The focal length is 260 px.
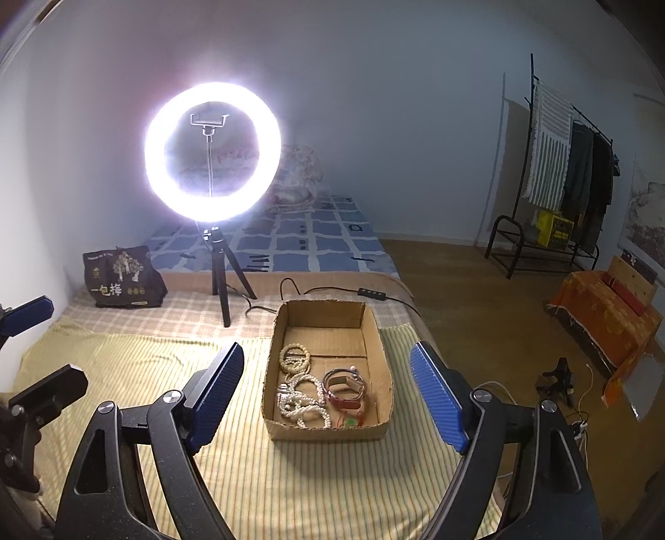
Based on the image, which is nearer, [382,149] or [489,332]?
[489,332]

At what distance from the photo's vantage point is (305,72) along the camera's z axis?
49.49 inches

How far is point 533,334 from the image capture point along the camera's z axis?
97.3 cm

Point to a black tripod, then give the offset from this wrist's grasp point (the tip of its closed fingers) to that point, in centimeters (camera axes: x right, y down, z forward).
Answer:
(219, 266), offset (-22.1, -5.5, 36.2)

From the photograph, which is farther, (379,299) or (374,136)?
(374,136)

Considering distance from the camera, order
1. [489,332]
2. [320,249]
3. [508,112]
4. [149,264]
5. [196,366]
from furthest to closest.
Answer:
[508,112]
[489,332]
[320,249]
[149,264]
[196,366]

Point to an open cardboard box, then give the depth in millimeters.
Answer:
(373, 333), 443 millimeters

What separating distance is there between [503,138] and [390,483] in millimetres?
2245

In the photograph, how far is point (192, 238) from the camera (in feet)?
3.016

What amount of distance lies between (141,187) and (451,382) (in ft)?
3.963

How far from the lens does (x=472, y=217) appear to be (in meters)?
1.812

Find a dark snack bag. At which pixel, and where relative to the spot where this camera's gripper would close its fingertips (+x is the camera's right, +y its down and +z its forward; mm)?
(123, 278), offset (-500, -29, 352)

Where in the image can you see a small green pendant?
(350, 423)

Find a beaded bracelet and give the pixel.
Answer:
(295,357)

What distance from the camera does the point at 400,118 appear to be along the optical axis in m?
1.439

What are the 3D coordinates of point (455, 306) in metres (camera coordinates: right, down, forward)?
(0.656, 0.157, 1.183)

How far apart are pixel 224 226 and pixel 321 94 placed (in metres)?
1.084

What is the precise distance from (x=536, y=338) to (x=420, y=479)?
1.169 m

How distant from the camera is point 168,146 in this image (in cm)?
35.8

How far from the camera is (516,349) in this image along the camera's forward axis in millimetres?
897

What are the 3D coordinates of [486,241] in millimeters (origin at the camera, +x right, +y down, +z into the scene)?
(1396, -301, 1908)

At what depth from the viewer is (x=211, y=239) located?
478 mm
